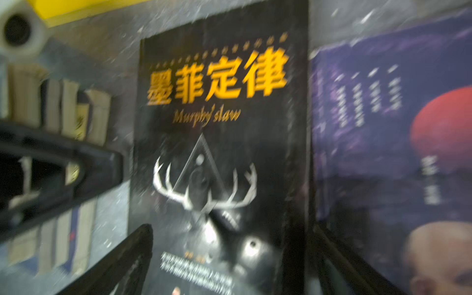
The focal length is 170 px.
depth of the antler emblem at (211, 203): 5in
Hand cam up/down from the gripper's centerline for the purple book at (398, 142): up
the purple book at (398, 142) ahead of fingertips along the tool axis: 1in
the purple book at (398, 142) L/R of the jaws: right
